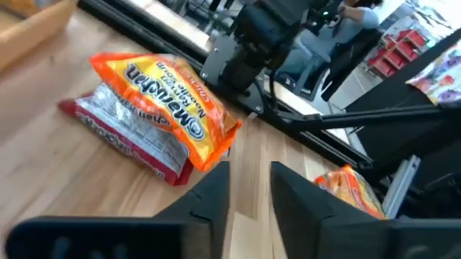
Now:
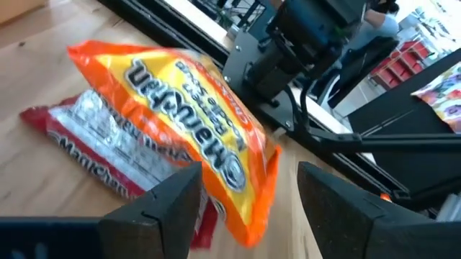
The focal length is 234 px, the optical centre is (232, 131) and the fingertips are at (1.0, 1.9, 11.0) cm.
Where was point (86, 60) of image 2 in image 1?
[100, 65]
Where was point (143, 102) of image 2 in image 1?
[136, 88]
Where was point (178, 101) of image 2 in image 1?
[158, 87]
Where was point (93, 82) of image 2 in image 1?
[104, 79]
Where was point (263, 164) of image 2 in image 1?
[221, 127]
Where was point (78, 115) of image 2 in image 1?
[95, 101]
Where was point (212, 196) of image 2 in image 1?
[179, 141]
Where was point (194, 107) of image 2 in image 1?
[168, 90]
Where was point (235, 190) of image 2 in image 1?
[196, 139]
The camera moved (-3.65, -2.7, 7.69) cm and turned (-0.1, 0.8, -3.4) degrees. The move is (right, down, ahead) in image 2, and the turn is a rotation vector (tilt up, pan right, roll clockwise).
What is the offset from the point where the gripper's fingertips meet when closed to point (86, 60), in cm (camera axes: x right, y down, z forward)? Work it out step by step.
In image 1: (100, 65)
Lens distortion: small
Without the rotation = (100, 65) rotated by (0.1, -0.8, 3.4) degrees = (100, 56)
Disparity in x = 100 - 86 = 14 px
Pixels from centre = 100 - 232 = -132 px
Depth = (focal length × move right - pixels from centre × move ahead) / disparity = (234 × (-3.65) - (-132) × 7.69) / 14 = (-854.1 - (-1015.08)) / 14 = 160.98 / 14 = 11.5 cm
Right of the camera = (x - centre x) × depth / focal length = (86 - 232) × 11.5 / 234 = -7.2 cm
Down from the camera = (y - centre y) × depth / focal length = (60 - 131) × 11.5 / 234 = -3.5 cm
From the fingertips = (right, down, depth) - fingertips = (-7.2, -3.5, 11.5) - (1.0, 1.9, 11.0) = (-8.2, -5.4, 0.5) cm
If I closed now, would that point be between the fingertips? no
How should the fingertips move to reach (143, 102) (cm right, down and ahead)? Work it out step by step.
In image 1: (136, 88)
Lens distortion: small
Without the rotation = (136, 88) rotated by (0.1, -0.8, 3.4) degrees = (135, 82)
Disparity in y = 82 - 102 = -20 px
Pixels from centre = 82 - 131 = -49 px
Depth = (focal length × move down - pixels from centre × move ahead) / disparity = (234 × (-2.7) - (-49) × 7.69) / (-20) = (-631.8 - (-376.81)) / (-20) = -254.99 / (-20) = 12.7 cm
Right of the camera = (x - centre x) × depth / focal length = (143 - 232) × 12.7 / 234 = -4.8 cm
Down from the camera = (y - centre y) × depth / focal length = (102 - 131) × 12.7 / 234 = -1.6 cm
From the fingertips = (right, down, depth) - fingertips = (-4.8, -1.6, 12.7) - (1.0, 1.9, 11.0) = (-5.8, -3.5, 1.7) cm
If I closed now, would that point be between the fingertips? no
